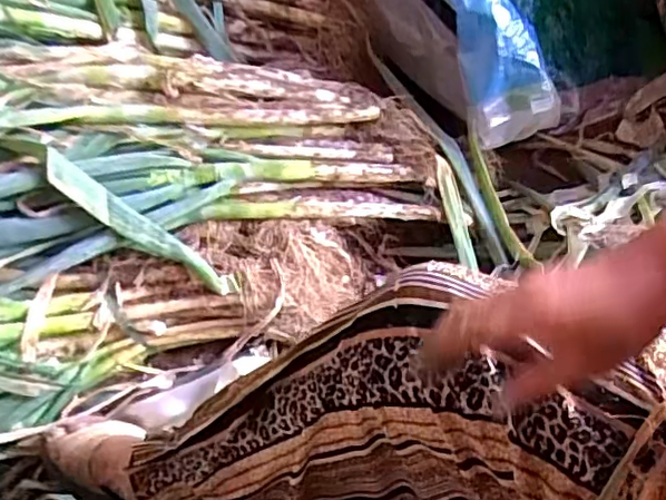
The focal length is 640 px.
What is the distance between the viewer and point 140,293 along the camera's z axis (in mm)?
788

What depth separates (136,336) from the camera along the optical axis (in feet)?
2.624

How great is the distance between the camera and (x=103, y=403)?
79.8 centimetres

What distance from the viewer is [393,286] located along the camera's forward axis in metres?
0.450

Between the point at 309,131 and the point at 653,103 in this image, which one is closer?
the point at 309,131

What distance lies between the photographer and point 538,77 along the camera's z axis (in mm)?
814

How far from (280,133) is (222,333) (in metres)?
0.250

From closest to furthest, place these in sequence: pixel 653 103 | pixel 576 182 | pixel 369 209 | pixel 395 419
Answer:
1. pixel 395 419
2. pixel 369 209
3. pixel 576 182
4. pixel 653 103

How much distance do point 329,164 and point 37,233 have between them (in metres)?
0.317

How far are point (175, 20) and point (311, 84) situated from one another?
185mm

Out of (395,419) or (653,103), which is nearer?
(395,419)

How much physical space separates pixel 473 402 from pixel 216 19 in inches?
26.89

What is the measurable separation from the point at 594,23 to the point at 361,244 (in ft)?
1.569

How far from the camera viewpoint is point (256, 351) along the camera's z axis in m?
0.810

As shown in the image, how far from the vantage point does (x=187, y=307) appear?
78.6cm

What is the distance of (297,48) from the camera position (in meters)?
0.937

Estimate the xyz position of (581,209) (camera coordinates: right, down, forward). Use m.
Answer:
(0.312, -0.051, 0.768)

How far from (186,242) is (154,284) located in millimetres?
59

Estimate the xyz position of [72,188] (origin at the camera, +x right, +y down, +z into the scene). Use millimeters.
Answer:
(-256, -56, 769)

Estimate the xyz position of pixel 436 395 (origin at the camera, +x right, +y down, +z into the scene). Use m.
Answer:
(0.069, 0.097, 0.413)

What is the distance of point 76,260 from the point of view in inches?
30.69

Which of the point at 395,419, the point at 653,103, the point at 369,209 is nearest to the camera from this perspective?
the point at 395,419

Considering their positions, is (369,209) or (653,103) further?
(653,103)
